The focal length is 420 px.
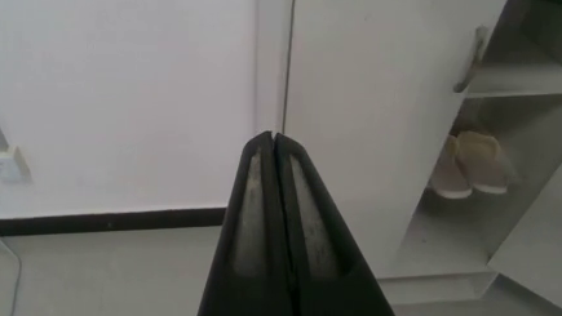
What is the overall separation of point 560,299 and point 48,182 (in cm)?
122.0

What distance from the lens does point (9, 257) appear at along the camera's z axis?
3.513 feet

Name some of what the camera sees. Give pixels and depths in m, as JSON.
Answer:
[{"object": "cabinet", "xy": [370, 121], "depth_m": 0.651}]

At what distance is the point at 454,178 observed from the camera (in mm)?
889

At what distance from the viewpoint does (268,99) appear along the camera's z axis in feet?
2.28

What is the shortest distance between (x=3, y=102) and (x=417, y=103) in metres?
0.83

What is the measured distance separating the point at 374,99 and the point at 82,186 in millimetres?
793

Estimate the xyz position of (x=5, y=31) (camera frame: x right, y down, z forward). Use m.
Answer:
(-0.527, -0.243, 0.756)

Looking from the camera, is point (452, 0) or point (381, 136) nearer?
point (452, 0)

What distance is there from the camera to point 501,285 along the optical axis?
3.851 feet

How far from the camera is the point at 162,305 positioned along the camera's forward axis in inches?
40.71

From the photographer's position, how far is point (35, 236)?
1.12 m

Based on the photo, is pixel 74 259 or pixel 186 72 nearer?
pixel 186 72

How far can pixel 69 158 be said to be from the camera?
97.9 centimetres

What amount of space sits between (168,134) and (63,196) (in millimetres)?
356

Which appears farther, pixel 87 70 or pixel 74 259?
pixel 74 259

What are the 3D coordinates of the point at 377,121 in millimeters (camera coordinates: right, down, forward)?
(142, -54, 653)

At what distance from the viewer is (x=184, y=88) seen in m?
0.90
